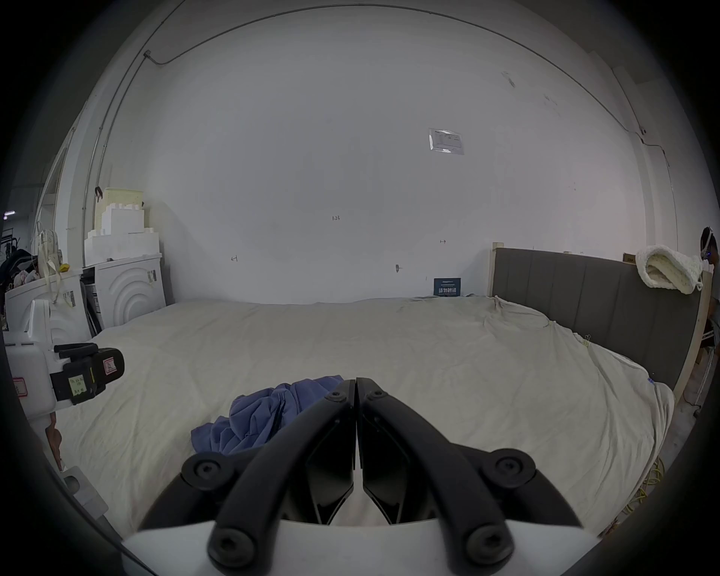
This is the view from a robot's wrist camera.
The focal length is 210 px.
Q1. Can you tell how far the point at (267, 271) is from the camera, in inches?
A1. 46.3 inches

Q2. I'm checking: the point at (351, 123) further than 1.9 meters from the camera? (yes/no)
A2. no

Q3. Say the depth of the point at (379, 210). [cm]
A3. 112.1 centimeters

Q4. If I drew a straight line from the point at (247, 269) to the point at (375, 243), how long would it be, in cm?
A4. 77.7 centimeters

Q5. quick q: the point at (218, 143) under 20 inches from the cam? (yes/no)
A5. no

